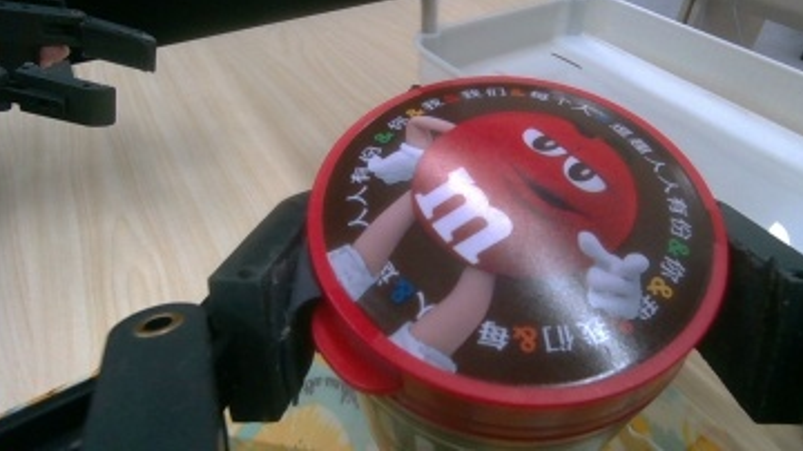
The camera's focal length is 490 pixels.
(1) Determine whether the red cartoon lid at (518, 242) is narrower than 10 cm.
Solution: yes
